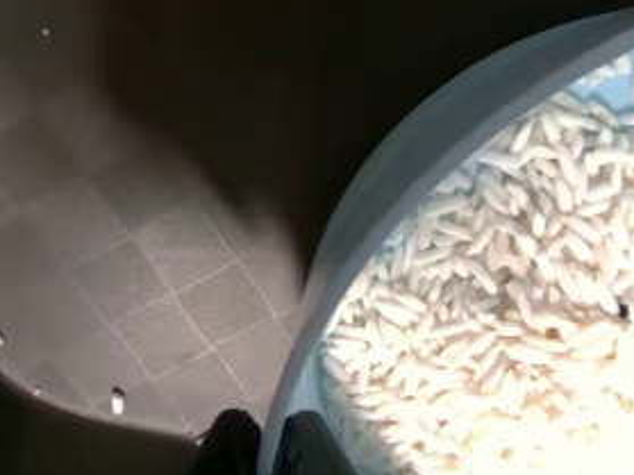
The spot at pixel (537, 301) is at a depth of 12.0 cm.
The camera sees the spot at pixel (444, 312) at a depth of 11.9 cm.
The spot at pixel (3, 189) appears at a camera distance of 11.1 cm.
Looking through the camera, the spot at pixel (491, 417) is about 12.6 cm away.
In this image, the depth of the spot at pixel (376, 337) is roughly 11.9 cm.
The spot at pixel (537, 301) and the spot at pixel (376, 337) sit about 2.6 cm from each other.
